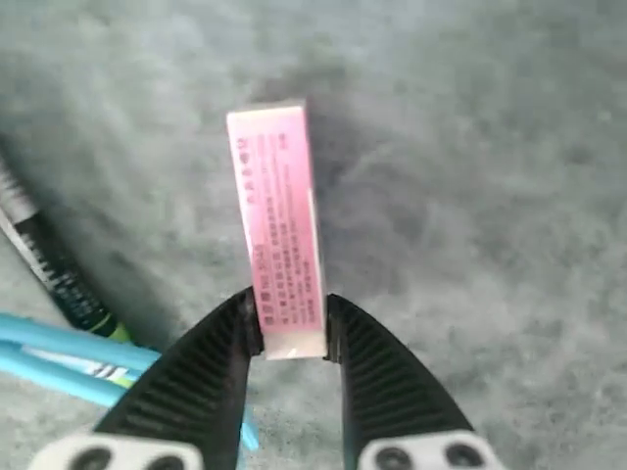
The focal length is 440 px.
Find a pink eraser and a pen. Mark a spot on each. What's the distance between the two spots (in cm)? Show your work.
Pink eraser: at (278, 215), depth ≈ 10.7 cm
Pen: at (55, 269), depth ≈ 13.6 cm
Difference across the image ≈ 7.3 cm
Depth difference = 13.6 - 10.7 = 2.9 cm
Distance = √(difference across the image² + depth difference²) = √(7.3² + 2.9²) = 7.9 cm
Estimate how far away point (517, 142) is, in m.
0.114
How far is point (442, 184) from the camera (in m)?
0.120
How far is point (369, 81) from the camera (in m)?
0.109
